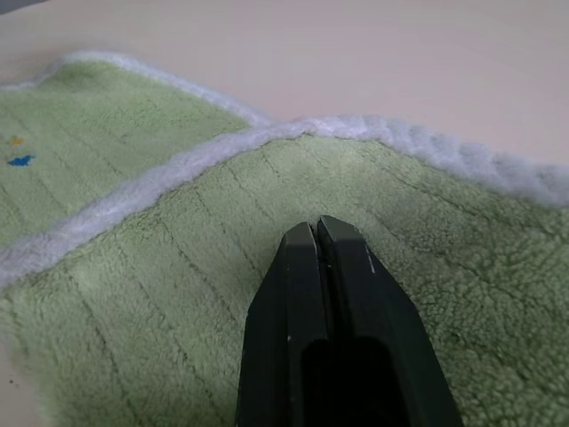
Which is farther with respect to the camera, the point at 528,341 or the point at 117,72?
the point at 117,72

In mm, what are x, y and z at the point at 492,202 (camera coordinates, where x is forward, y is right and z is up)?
(91, 55, 3)

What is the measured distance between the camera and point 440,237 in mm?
89

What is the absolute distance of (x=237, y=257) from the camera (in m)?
0.10

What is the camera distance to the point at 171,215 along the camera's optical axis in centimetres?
10.5

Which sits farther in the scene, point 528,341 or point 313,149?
point 313,149

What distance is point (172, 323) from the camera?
0.08 m

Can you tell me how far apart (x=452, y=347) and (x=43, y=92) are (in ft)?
0.70

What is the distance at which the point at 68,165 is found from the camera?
13.3 centimetres

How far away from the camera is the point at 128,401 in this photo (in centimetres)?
7.4

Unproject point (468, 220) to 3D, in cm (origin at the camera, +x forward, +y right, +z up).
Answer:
(9.0, 4.8, -0.2)

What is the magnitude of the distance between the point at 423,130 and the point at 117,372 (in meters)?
0.11

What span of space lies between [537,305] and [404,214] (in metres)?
0.04

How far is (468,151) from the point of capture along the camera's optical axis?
0.341 feet

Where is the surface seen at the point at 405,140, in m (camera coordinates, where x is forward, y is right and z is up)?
(0.114, 0.040, 0.023)

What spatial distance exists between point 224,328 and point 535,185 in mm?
86

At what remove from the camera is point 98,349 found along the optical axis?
81 mm

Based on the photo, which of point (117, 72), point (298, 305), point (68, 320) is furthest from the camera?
point (117, 72)

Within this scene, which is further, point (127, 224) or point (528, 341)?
point (127, 224)

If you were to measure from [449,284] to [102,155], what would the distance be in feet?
0.42

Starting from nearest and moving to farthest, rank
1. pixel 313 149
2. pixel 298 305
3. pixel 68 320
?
1. pixel 298 305
2. pixel 68 320
3. pixel 313 149

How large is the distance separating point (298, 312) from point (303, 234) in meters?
0.03

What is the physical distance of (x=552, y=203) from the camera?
8.4cm
